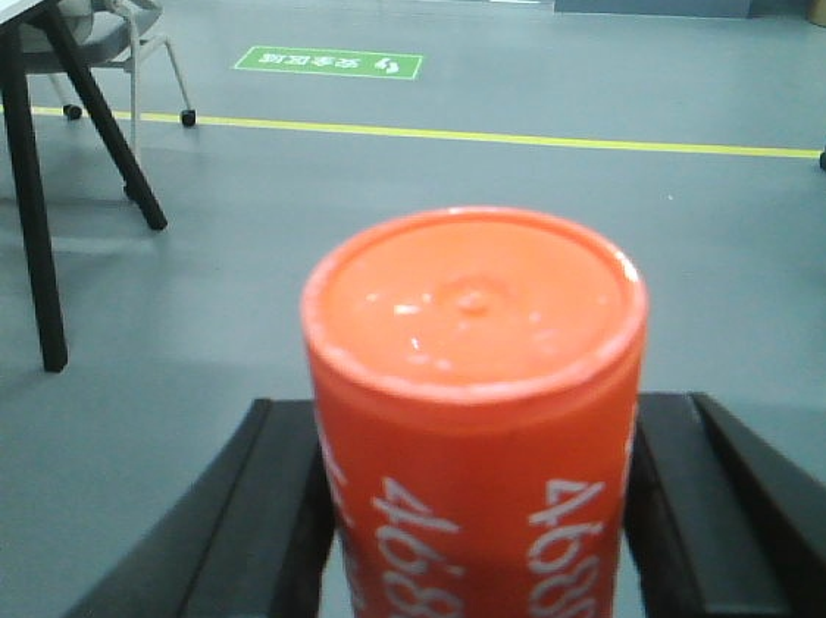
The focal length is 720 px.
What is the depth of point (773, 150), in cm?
247.3
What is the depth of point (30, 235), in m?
1.47
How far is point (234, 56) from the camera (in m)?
3.12
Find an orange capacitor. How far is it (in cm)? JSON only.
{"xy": [473, 404], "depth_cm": 7.4}
